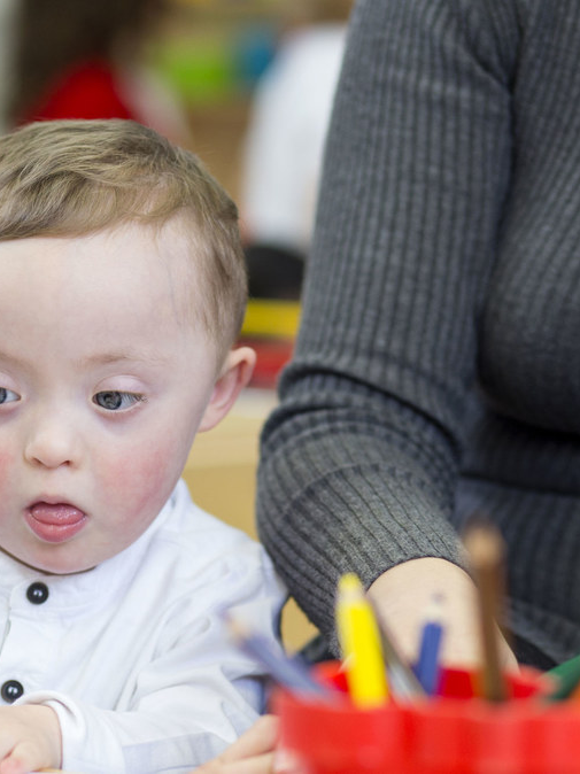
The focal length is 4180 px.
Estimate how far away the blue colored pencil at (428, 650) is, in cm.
147.6
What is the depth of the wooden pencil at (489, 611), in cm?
135.0
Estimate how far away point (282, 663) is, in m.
1.467
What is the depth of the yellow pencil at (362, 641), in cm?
146.8
